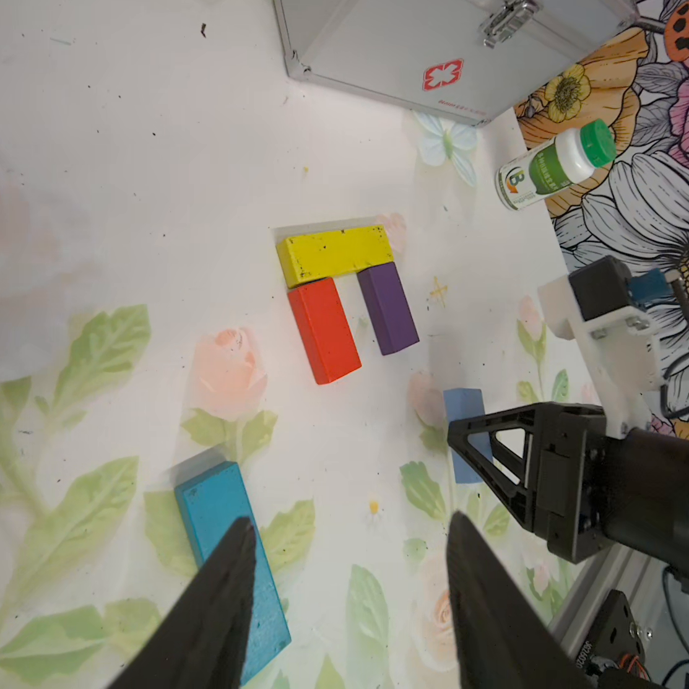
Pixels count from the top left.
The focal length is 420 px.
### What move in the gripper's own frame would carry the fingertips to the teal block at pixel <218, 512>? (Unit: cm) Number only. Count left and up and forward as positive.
[6.8, -9.2, 8.0]

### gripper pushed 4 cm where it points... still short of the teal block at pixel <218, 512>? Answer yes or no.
Yes

